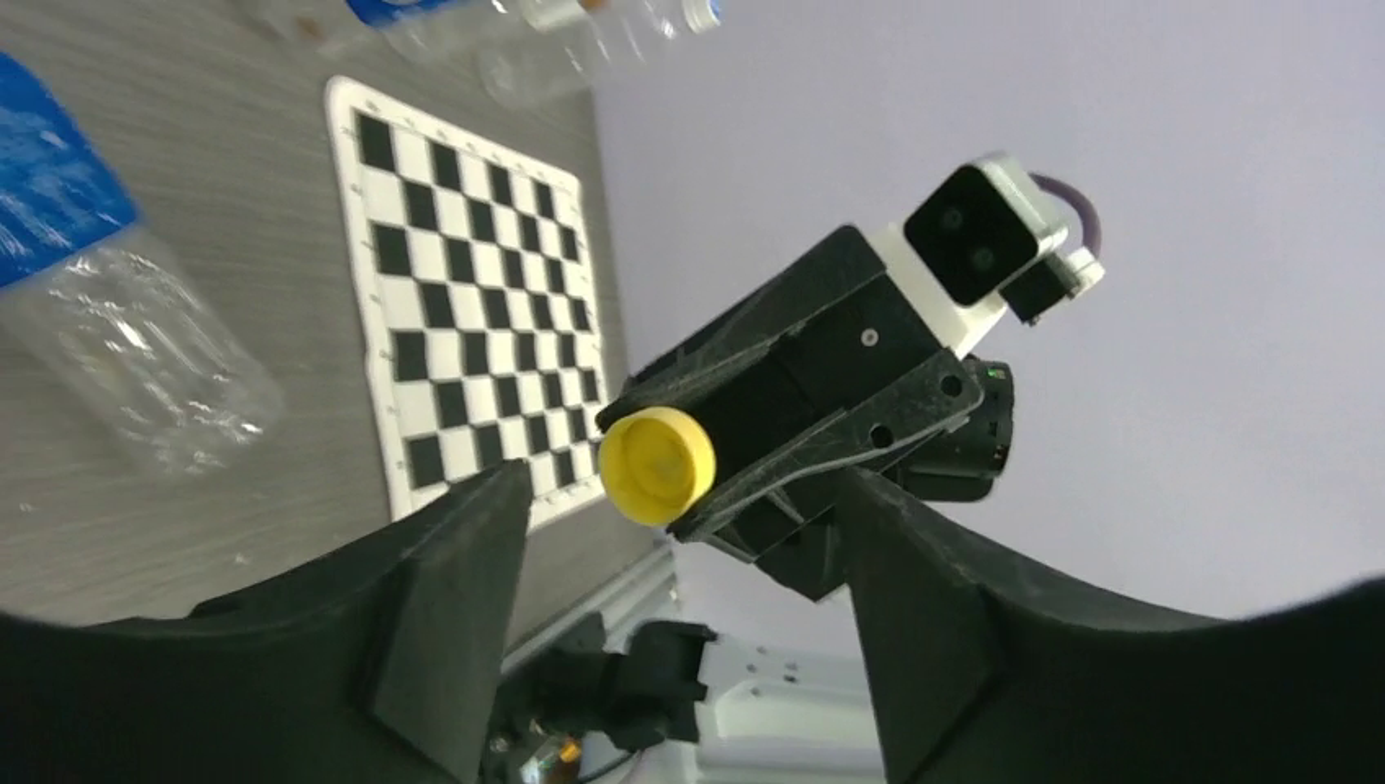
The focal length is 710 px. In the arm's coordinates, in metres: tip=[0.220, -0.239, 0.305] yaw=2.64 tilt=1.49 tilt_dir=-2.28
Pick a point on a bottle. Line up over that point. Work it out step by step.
Bottle: at (103, 309)
Going straight down, the gripper lands: left of the image
Error right in the image ~ -0.005 m, ignoring height (the point only appears right of the landing spot because of the viewpoint)
Error up in the image ~ 0.099 m
Image right, in the arm's axes = (cos(yaw), sin(yaw)) = (cos(2.64), sin(2.64)) = (-0.877, 0.481)
Image up, in the arm's axes = (-sin(yaw), cos(yaw)) = (-0.481, -0.877)
Move = error right * image right + error up * image up = -0.005 * (-0.877, 0.481) + 0.099 * (-0.481, -0.877) = (-0.043, -0.089) m
Target = tip + move = (0.220, -0.239) + (-0.043, -0.089) = (0.177, -0.328) m
Length of the move = sqrt((-0.043)**2 + (-0.089)**2) = 0.099 m
Lined up before moving (within 0.02 m)? 0.099 >= 0.02, so no
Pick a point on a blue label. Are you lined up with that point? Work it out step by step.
Blue label: at (64, 200)
Going straight down, the gripper lands: left of the image
Error right in the image ~ -0.033 m, ignoring height (the point only appears right of the landing spot because of the viewpoint)
Error up in the image ~ 0.125 m
Image right, in the arm's axes = (cos(yaw), sin(yaw)) = (cos(2.64), sin(2.64)) = (-0.877, 0.481)
Image up, in the arm's axes = (-sin(yaw), cos(yaw)) = (-0.481, -0.877)
Move = error right * image right + error up * image up = -0.033 * (-0.877, 0.481) + 0.125 * (-0.481, -0.877) = (-0.031, -0.125) m
Target = tip + move = (0.220, -0.239) + (-0.031, -0.125) = (0.189, -0.364) m
Length of the move = sqrt((-0.031)**2 + (-0.125)**2) = 0.129 m
Lined up (within 0.02 m)? 0.129 >= 0.02, so no
